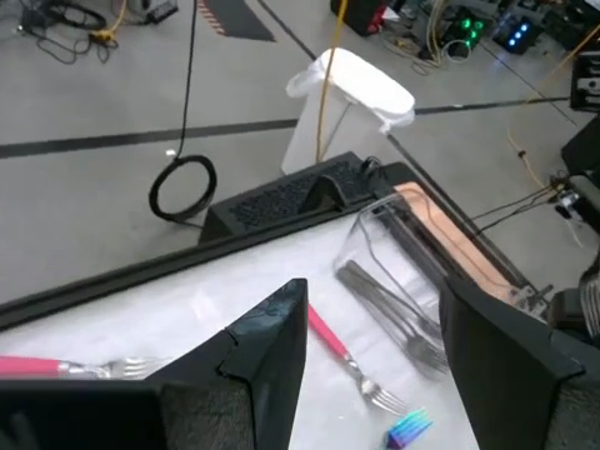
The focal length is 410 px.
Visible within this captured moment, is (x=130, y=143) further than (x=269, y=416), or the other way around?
(x=130, y=143)

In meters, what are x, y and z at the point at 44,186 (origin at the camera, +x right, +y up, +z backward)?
(-0.928, 0.139, -1.542)

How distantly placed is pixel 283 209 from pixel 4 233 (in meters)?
0.963

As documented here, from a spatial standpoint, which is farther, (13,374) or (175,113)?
(175,113)

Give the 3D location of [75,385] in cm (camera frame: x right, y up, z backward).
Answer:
(-2.0, -1.4, -3.7)

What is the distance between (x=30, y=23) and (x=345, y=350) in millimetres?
2383

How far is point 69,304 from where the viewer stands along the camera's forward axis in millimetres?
434

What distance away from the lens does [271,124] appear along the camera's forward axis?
2353mm

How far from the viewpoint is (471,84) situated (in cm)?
415.4

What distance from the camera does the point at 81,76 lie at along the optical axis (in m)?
2.010

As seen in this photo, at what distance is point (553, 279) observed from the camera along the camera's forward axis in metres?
2.398

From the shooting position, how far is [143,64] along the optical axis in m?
2.264

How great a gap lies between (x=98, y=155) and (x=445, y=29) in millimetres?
4108

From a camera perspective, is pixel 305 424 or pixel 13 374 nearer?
pixel 13 374

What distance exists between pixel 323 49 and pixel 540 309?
10.214ft

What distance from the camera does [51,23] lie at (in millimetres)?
2155

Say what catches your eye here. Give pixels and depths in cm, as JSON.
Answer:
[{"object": "pink-handled fork", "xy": [15, 365], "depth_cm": 37.7}]

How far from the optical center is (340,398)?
477 millimetres
